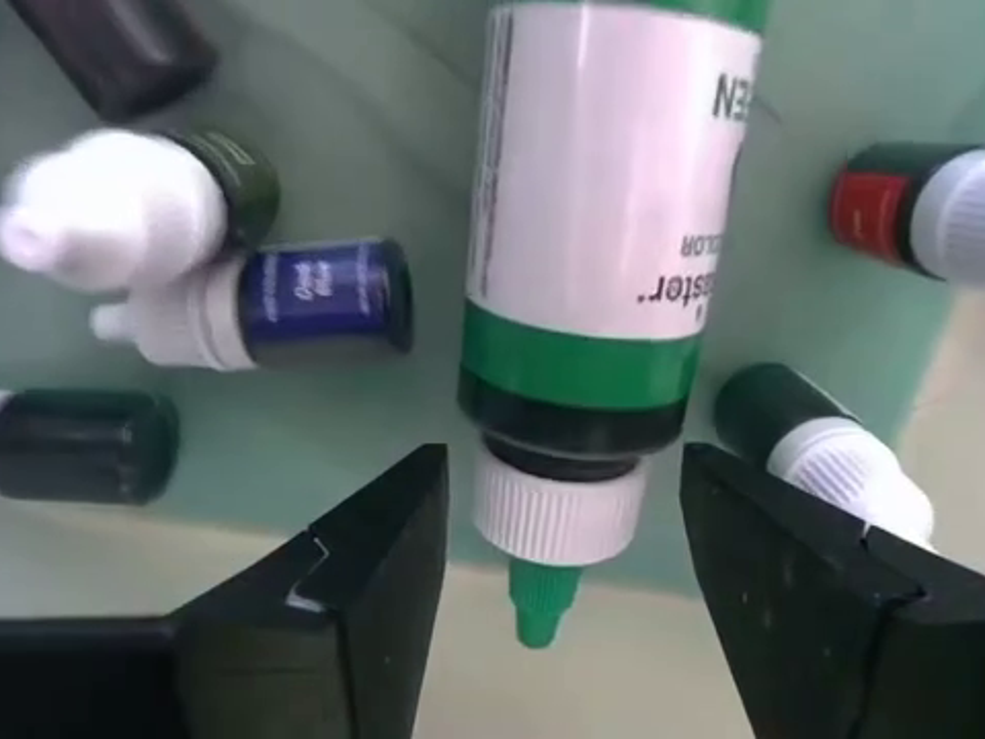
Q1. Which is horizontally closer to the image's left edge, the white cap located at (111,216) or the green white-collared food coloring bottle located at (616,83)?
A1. the white cap

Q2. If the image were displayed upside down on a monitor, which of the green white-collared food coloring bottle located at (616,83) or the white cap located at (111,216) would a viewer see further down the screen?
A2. the green white-collared food coloring bottle

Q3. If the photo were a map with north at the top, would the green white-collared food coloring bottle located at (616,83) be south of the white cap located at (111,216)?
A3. no

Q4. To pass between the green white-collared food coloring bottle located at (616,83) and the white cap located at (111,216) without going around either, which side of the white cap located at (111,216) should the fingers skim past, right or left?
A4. right

